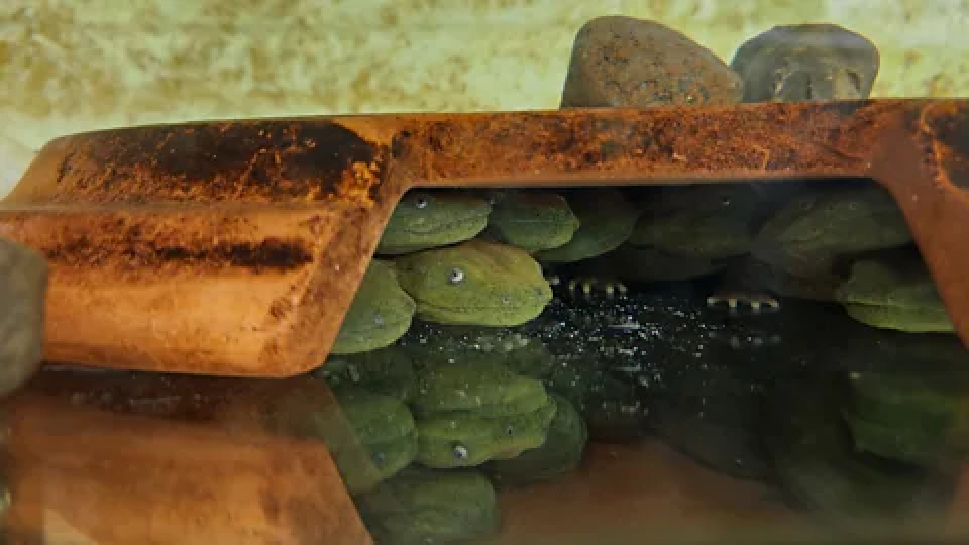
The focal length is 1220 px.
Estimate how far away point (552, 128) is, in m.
0.314
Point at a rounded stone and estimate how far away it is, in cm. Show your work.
Pixel: (806, 65)
Edges: (731, 65), (879, 63)
Size in the image = sqrt((879 - 731)^2 + (65 - 63)^2) = 148 px
Actual size: about 4.6 cm
Depth = focal length * actual size / size in the image = 1220 * 4.6 / 148 = 37.9 cm
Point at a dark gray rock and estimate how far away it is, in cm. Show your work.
Pixel: (644, 67)
Edges: (572, 59), (741, 81)
Size in the image = sqrt((741 - 572)^2 + (81 - 59)^2) = 170 px
Actual size: about 5.1 cm
Depth = focal length * actual size / size in the image = 1220 * 5.1 / 170 = 36.6 cm
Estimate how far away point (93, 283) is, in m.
0.317
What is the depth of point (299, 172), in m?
0.313
